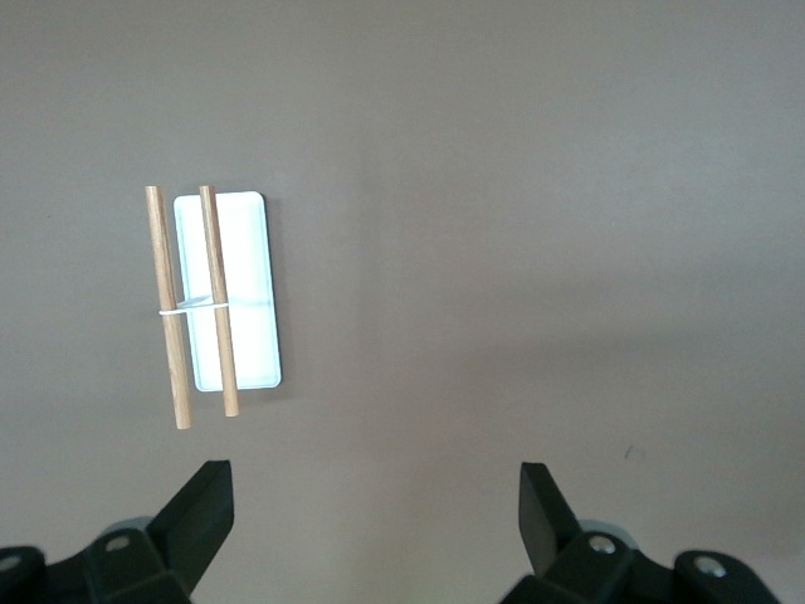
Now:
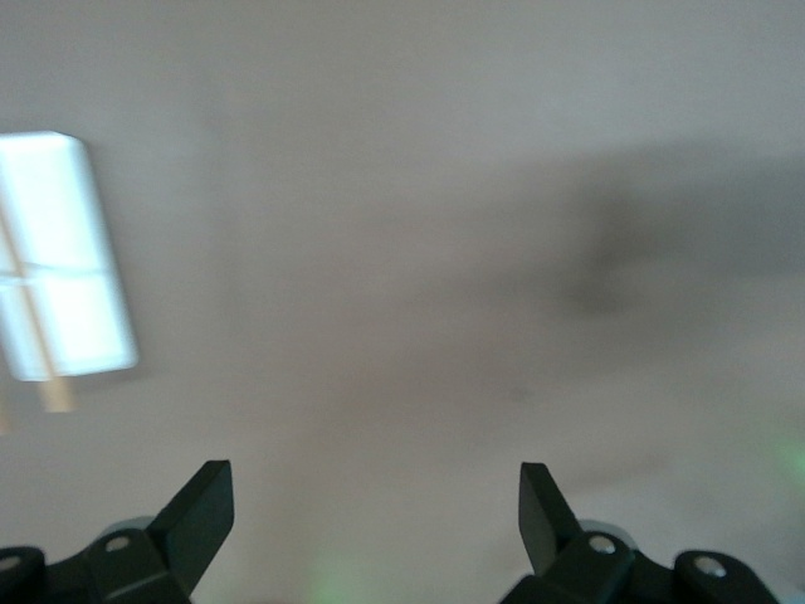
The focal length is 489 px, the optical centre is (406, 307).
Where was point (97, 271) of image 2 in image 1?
[266, 302]
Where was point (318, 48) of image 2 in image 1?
[464, 126]
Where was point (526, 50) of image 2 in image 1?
[651, 127]
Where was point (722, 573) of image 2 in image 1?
on the gripper
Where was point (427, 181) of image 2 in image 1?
[551, 241]
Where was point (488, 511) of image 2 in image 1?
hidden
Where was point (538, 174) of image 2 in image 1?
[659, 237]
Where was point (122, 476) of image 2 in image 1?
[261, 484]
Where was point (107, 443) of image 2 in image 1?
[253, 452]
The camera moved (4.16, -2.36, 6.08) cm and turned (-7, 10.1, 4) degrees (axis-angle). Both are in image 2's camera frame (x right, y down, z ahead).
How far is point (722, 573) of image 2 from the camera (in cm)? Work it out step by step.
In image 1: it moves with the camera, so can't triangulate
Depth ≈ 9.2 cm
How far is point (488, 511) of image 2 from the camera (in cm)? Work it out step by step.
In image 1: hidden, so can't triangulate
Depth ≈ 68.5 cm
